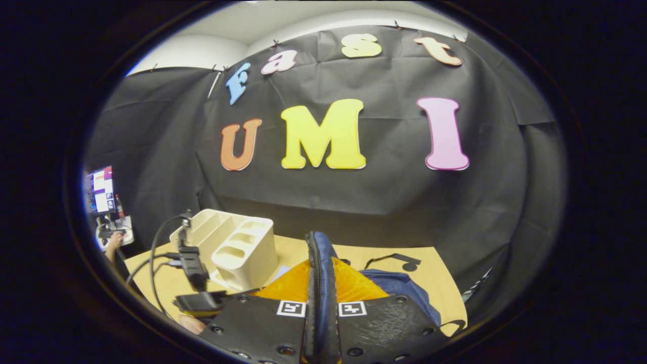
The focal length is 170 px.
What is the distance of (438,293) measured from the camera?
0.31 meters

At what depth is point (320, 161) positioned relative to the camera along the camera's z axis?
0.61 metres

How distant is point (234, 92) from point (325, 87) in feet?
1.85

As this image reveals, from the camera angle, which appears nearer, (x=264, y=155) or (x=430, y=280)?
(x=430, y=280)

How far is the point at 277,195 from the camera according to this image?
70.2 cm

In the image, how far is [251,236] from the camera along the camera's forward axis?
430 mm

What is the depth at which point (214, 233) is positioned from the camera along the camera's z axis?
1.381 feet

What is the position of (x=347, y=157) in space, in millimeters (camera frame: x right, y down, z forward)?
(94, -160, 570)

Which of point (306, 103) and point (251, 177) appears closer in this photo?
point (306, 103)

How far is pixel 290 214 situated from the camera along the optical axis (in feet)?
2.27

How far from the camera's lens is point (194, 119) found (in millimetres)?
699

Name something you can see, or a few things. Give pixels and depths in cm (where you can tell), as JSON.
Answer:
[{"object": "cable", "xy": [153, 264]}, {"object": "bookshelf", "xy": [237, 247], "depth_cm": 38.0}, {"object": "screen", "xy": [98, 189]}]

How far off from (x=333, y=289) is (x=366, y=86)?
703 mm

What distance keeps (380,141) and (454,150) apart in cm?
26.0

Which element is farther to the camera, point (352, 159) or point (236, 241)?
point (352, 159)

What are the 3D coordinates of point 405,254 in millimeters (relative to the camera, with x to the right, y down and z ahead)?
(330, 251, 555)

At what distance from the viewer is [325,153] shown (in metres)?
0.60

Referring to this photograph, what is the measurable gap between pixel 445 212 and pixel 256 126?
2.981 feet
